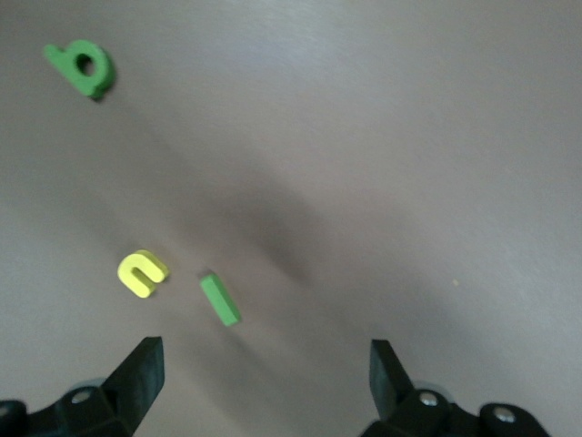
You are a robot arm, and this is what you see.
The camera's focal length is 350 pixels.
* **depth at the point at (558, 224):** 7.2 in
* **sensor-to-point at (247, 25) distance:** 6.9 in
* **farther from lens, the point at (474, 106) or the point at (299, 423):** The point at (299, 423)
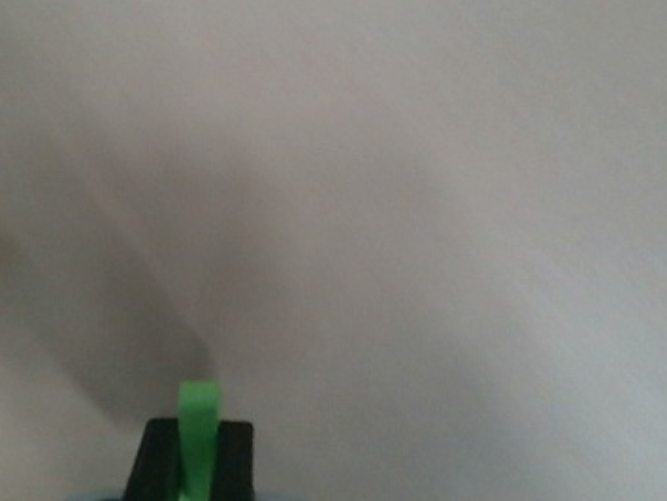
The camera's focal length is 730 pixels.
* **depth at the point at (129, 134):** 6.0 in
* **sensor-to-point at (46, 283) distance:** 6.3 in
